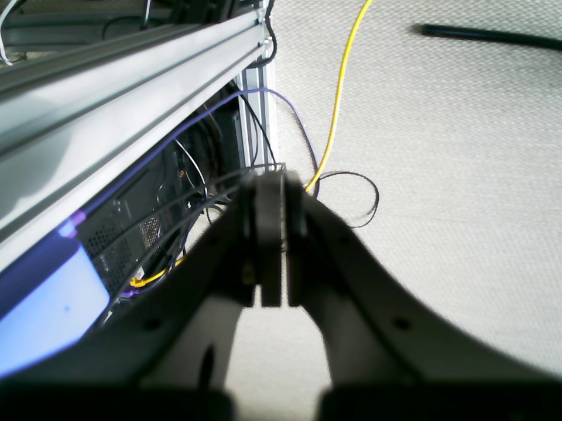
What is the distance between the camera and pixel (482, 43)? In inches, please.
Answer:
~21.3 in.
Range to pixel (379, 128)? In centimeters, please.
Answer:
~65.1 cm.
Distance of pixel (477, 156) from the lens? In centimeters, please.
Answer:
~65.5 cm.
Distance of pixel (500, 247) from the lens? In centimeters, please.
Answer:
~77.2 cm.
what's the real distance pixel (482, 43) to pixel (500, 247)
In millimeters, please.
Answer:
~477 mm.
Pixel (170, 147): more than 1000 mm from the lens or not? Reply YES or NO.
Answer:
NO.
